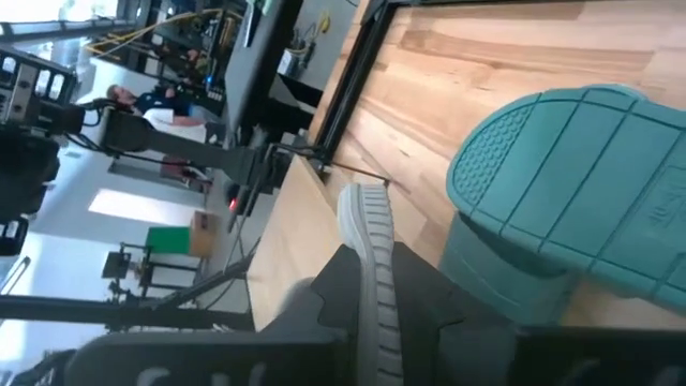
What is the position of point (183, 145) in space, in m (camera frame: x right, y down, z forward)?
(-0.290, -0.093, 0.644)

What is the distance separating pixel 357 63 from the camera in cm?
66.0

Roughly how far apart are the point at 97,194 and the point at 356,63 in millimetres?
6319

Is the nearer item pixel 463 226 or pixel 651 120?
pixel 651 120

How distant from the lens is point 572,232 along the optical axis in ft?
0.634

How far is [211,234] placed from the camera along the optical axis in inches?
238.19

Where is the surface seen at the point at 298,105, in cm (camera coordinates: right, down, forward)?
(-12.0, -26.0, 100.6)

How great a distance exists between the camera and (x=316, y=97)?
1.345m

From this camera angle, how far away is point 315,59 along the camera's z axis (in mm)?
3589

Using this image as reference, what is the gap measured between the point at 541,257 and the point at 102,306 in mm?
756

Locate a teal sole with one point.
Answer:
(557, 183)

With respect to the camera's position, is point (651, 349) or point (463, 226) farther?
point (463, 226)

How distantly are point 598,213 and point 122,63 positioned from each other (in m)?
5.181

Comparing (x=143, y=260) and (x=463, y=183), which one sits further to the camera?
(x=143, y=260)

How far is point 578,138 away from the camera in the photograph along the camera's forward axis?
8.00 inches

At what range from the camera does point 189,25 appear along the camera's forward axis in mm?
3817

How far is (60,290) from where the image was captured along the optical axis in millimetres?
5095

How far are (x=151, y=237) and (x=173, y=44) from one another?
10.977 ft
